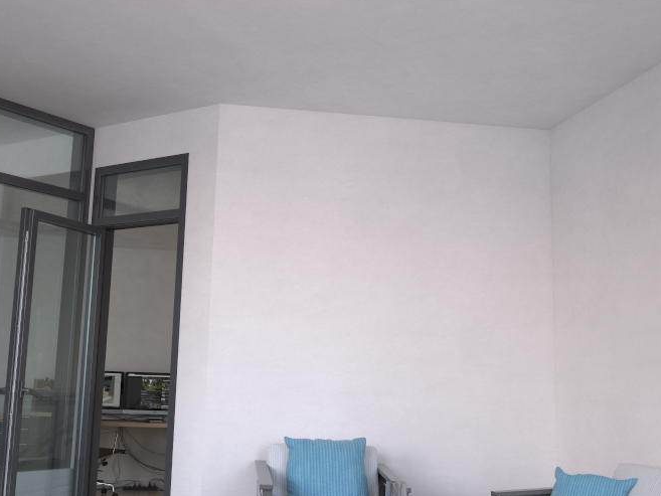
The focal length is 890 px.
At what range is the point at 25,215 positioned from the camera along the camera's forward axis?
554 centimetres

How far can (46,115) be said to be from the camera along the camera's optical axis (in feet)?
19.9

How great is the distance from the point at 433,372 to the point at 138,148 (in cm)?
252

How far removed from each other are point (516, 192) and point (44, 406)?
11.2 feet

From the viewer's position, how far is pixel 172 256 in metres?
10.4

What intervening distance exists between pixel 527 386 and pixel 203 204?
243 cm

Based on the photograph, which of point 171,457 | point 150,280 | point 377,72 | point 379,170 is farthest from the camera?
point 150,280

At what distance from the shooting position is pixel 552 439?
19.4 feet

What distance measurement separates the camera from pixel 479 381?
5875 millimetres

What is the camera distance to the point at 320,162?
5.86 metres

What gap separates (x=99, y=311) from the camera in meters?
6.11

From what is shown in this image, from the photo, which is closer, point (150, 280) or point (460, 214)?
point (460, 214)

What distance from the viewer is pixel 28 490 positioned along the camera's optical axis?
5497 mm

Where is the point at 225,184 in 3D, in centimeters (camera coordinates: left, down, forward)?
(67, -41, 572)

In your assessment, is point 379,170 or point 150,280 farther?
point 150,280

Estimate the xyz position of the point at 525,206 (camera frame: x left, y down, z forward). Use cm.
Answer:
(-132, -28, 612)

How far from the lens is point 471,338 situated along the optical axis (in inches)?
232

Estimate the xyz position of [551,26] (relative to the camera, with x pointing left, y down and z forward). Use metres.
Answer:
(-1.10, -1.10, 4.45)

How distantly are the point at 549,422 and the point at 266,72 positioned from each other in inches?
115

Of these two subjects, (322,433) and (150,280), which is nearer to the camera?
(322,433)

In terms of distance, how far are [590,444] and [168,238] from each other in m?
5.38

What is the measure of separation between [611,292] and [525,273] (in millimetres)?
807

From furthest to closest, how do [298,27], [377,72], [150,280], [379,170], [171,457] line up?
[150,280] > [379,170] > [171,457] > [377,72] > [298,27]
